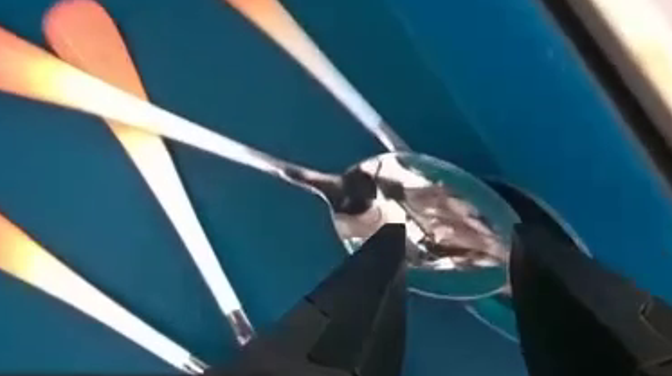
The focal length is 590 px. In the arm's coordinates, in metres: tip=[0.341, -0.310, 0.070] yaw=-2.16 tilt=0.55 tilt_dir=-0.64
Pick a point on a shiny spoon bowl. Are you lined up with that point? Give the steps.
Shiny spoon bowl: pixel (429, 223)
Going straight down, the gripper lands at: (453, 254)
Offset right in the picture: about -0.005 m
Offset up in the picture: about 0.007 m
Picture right, in the arm's axes = (cos(yaw), sin(yaw)) = (cos(-2.16), sin(-2.16)) = (-0.556, -0.831)
Picture up, in the arm's axes = (-sin(yaw), cos(yaw)) = (0.831, -0.556)
Move = offset right * picture right + offset up * picture up = -0.005 * (-0.556, -0.831) + 0.007 * (0.831, -0.556) = (0.009, 0.000) m
New position = tip + move = (0.341, -0.310) + (0.009, 0.000) = (0.350, -0.310) m
Length of the move = sqrt(0.009^2 + 0.000^2) = 0.009 m
Lined up (within 0.02 m)? 0.009 < 0.02, so yes
